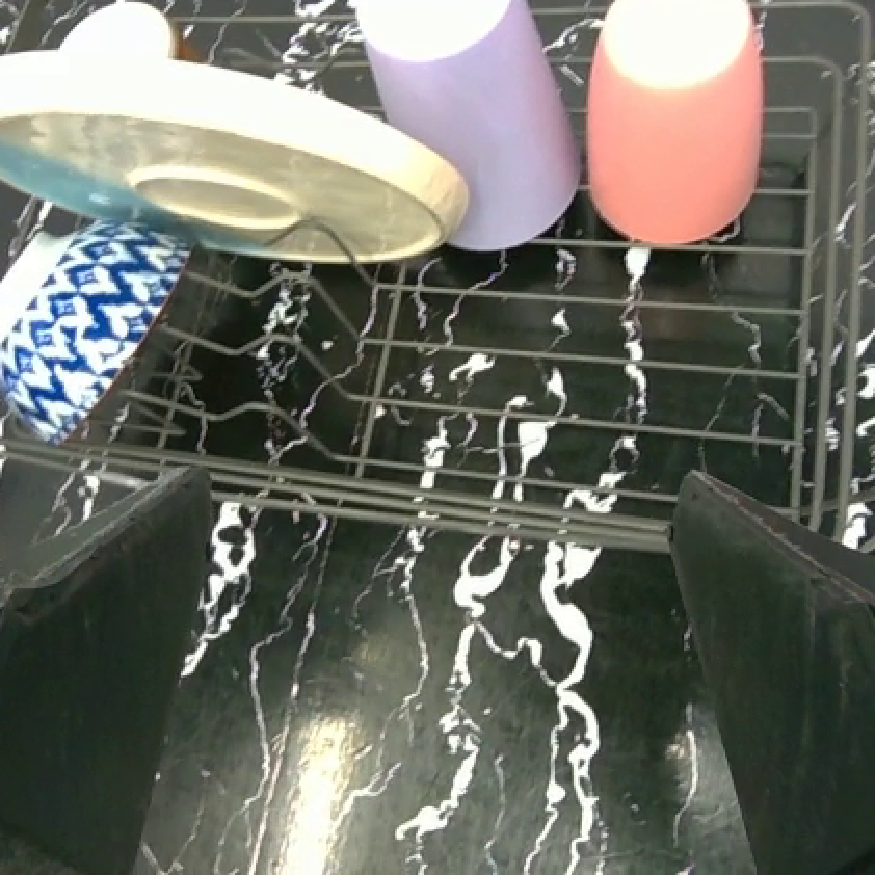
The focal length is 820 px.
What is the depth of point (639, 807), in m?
0.334
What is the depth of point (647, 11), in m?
0.297
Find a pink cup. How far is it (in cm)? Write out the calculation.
Position in the image: (676, 73)
Endpoints: (589, 104), (761, 104)
Apparent size = 761 - 589 = 172 px
Physical size: about 6.6 cm
Depth = focal length * physical size / apparent size = 820 * 6.6 / 172 = 31.5 cm
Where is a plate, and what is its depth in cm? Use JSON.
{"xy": [229, 158], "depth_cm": 29.0}
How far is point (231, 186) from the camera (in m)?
0.318
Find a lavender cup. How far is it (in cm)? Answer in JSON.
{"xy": [464, 80], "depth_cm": 29.9}
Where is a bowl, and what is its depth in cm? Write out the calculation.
Position in the image: (75, 304)
Endpoints: (10, 405), (130, 225)
Apparent size = sqrt((130 - 10)^2 + (405 - 225)^2) = 216 px
Physical size: about 9.3 cm
Depth = focal length * physical size / apparent size = 820 * 9.3 / 216 = 35.3 cm
